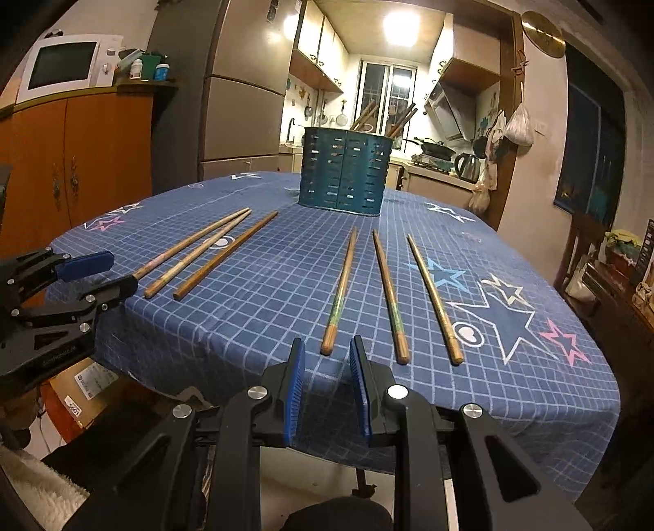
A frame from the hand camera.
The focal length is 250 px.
Q: Where along the depth axis is the point at <419, 262>, counting from the camera?
A: About 265 mm
Q: I need to know which of the point at <340, 67> and the point at <451, 175> is farther from the camera.
A: The point at <340, 67>
Q: In the actual world, the point at <512, 293> is how far from the point at <307, 99>?
A: About 3385 mm
Q: Can you see whether the point at <307, 99> or the point at <207, 211> is farther from the camera?
A: The point at <307, 99>
Q: Who's closer to the camera, the point at <512, 293> or the point at <245, 71>?
A: The point at <512, 293>
